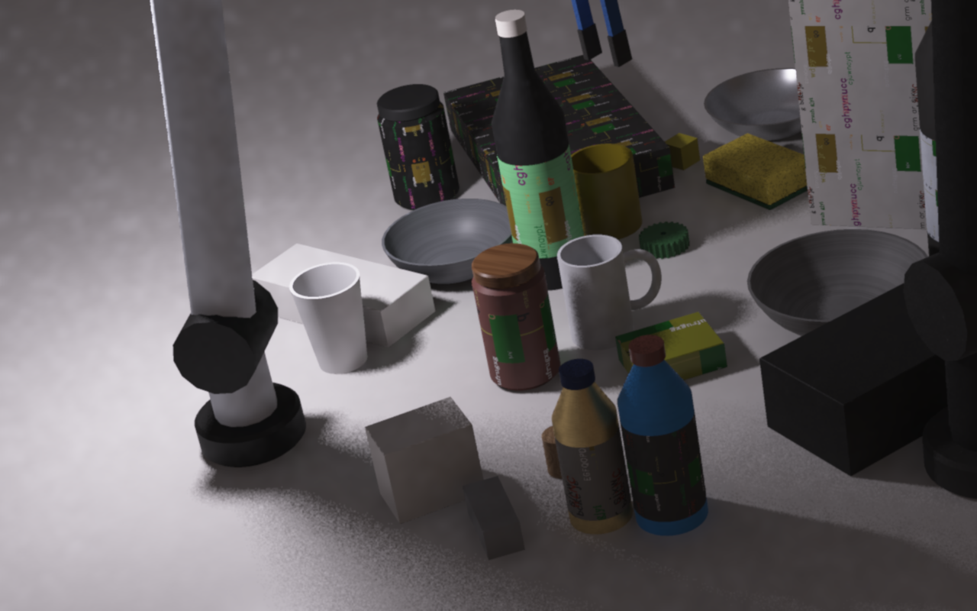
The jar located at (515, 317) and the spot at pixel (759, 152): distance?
0.47 metres
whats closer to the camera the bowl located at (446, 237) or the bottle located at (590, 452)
the bottle
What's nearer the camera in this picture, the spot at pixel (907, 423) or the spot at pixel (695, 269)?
the spot at pixel (907, 423)
